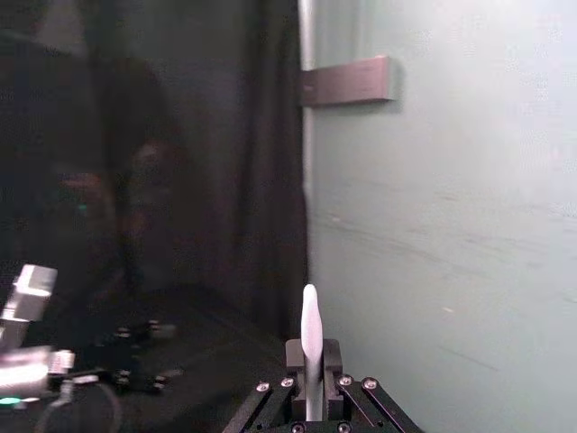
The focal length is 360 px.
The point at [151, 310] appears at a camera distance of 32.5 inches.
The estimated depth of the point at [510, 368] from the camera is 26.7 inches.
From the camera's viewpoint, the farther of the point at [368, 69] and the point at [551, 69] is the point at [368, 69].
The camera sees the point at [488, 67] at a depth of 24.8 inches.
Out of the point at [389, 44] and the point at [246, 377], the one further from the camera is the point at [389, 44].
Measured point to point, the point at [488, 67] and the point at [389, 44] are 8.7 inches apart.
